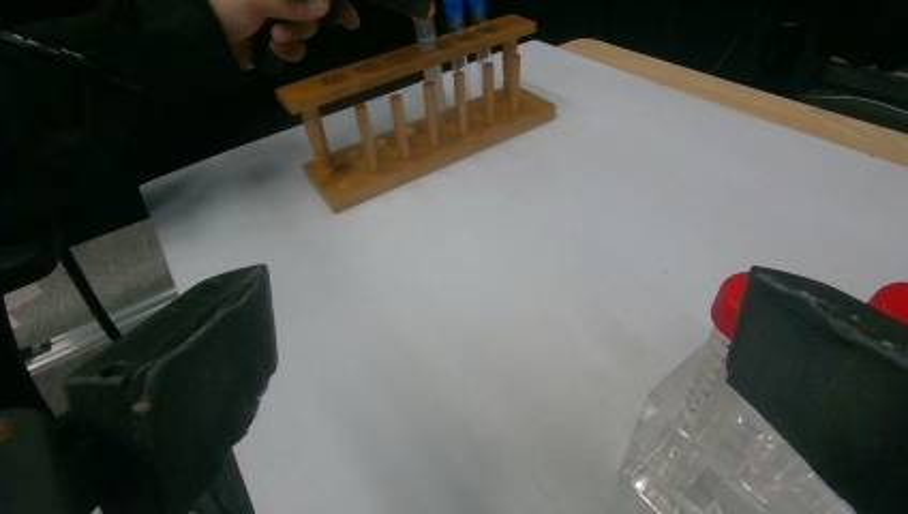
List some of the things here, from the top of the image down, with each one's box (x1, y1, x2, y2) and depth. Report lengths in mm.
wooden test tube rack: [276, 15, 557, 212], 397 mm
red-capped plastic tube: [869, 283, 908, 323], 121 mm

